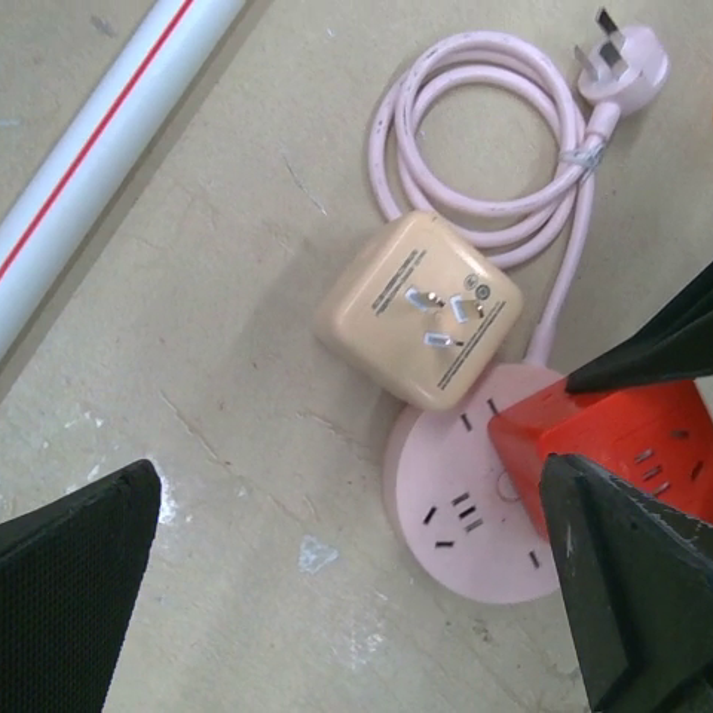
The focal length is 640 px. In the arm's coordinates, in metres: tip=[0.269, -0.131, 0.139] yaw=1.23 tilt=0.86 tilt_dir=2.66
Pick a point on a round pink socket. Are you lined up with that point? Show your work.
Round pink socket: at (452, 501)
Where the gripper would land, going straight down: (324, 419)
Gap right in the image ≈ 0.051 m
Gap up in the image ≈ -0.032 m
Image right, in the arm's axes = (cos(yaw), sin(yaw)) = (cos(1.23), sin(1.23)) = (0.334, 0.942)
Image up, in the arm's axes = (-sin(yaw), cos(yaw)) = (-0.942, 0.334)
Move = gap right × image right + gap up × image up = 0.051 × (0.334, 0.942) + (-0.032) × (-0.942, 0.334) = (0.047, 0.037) m
Target = tip + move = (0.269, -0.131) + (0.047, 0.037) = (0.316, -0.094) m
Distance to move = √(0.047² + 0.037²) = 0.060 m
Lined up (within 0.02 m)? 0.060 ≥ 0.02, so no
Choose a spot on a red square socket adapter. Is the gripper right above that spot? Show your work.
Red square socket adapter: at (640, 430)
Where the gripper would land, going straight down: (324, 419)
Gap right in the image ≈ 0.097 m
Gap up in the image ≈ 0.002 m
Image right, in the arm's axes = (cos(yaw), sin(yaw)) = (cos(1.23), sin(1.23)) = (0.334, 0.942)
Image up, in the arm's axes = (-sin(yaw), cos(yaw)) = (-0.942, 0.334)
Move = gap right × image right + gap up × image up = 0.097 × (0.334, 0.942) + 0.002 × (-0.942, 0.334) = (0.031, 0.092) m
Target = tip + move = (0.269, -0.131) + (0.031, 0.092) = (0.300, -0.039) m
Distance to move = √(0.031² + 0.092²) = 0.097 m
Lined up (within 0.02 m)? 0.097 ≥ 0.02, so no
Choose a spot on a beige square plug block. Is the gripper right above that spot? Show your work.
Beige square plug block: at (422, 305)
Where the gripper would land, going straight down: (324, 419)
Gap right in the image ≈ 0.028 m
Gap up in the image ≈ 0.043 m
Image right, in the arm's axes = (cos(yaw), sin(yaw)) = (cos(1.23), sin(1.23)) = (0.334, 0.942)
Image up, in the arm's axes = (-sin(yaw), cos(yaw)) = (-0.942, 0.334)
Move = gap right × image right + gap up × image up = 0.028 × (0.334, 0.942) + 0.043 × (-0.942, 0.334) = (-0.031, 0.041) m
Target = tip + move = (0.269, -0.131) + (-0.031, 0.041) = (0.238, -0.090) m
Distance to move = √((-0.031)² + 0.041²) = 0.051 m
Lined up (within 0.02 m)? 0.051 ≥ 0.02, so no
